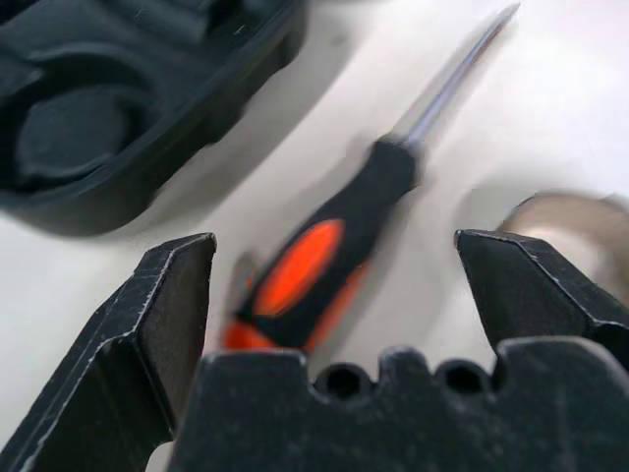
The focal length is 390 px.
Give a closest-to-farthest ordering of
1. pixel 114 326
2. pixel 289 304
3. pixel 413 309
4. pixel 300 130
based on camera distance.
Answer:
pixel 114 326, pixel 289 304, pixel 413 309, pixel 300 130

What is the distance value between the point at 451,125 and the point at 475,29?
58 mm

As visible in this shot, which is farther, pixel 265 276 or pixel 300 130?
pixel 300 130

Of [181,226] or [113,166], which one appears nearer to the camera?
[113,166]

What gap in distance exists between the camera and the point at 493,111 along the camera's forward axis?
151 mm

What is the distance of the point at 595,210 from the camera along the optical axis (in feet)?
0.391

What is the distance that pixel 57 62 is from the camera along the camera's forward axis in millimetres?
129

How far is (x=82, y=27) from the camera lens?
13.5 cm

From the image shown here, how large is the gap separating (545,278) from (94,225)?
0.117 m

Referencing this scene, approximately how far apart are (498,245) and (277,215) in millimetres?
69

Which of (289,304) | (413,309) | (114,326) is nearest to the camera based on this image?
(114,326)

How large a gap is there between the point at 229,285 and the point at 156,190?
0.128ft

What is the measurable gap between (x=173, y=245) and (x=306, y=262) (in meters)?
0.032

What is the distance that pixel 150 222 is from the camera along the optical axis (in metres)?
0.124

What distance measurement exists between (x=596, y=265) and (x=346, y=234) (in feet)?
0.268

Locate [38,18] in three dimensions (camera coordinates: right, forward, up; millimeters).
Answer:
(-96, 136, 76)

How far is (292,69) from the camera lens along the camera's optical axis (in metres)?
0.156

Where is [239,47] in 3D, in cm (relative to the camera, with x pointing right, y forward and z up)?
(-2.6, 13.9, 6.7)

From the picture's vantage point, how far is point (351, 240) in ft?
0.341

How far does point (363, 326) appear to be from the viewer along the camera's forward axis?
0.373ft

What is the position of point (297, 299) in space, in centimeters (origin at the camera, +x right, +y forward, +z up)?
(-0.3, 9.5, -1.6)

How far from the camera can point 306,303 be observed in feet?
0.314

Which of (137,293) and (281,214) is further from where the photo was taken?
(281,214)
